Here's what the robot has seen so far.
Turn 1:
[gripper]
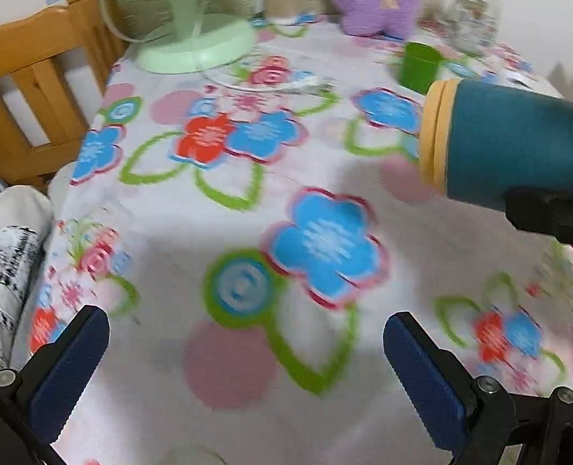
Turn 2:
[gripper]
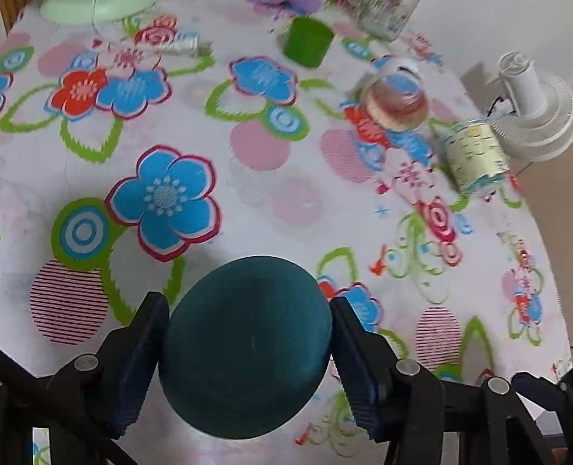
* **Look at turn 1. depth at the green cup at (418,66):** 12.3 inches.
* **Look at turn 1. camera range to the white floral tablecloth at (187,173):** 10.5 inches.
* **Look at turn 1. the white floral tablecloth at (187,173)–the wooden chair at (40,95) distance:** 17.9 inches.
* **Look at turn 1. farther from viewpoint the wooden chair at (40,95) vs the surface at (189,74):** The wooden chair at (40,95).
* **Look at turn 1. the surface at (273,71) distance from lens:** 14.1 inches.
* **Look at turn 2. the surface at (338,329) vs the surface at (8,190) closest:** The surface at (338,329).
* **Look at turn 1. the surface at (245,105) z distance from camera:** 12.6 inches.
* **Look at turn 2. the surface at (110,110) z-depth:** 9.9 inches.
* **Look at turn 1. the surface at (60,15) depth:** 13.2 inches.
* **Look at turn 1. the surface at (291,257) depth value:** 8.9 inches.
